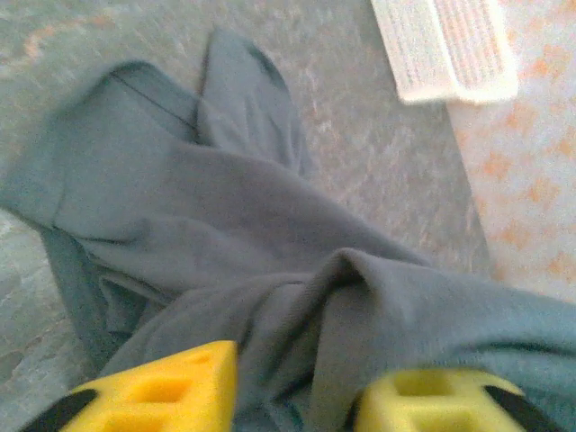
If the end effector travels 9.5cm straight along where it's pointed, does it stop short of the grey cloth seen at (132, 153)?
Yes.
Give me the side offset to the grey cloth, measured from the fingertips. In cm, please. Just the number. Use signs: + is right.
-13.2
